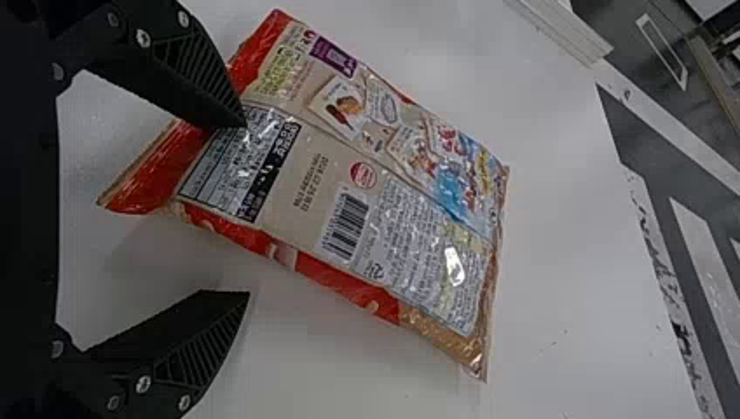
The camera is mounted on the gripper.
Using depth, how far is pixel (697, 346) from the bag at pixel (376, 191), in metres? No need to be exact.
approximately 2.68 m

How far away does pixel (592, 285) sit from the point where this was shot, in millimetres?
approximately 366 mm

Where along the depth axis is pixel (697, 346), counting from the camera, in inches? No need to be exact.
approximately 82 in

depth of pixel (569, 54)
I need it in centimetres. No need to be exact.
approximately 63 cm

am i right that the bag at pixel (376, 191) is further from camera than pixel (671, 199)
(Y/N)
N

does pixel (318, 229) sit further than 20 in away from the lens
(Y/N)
N

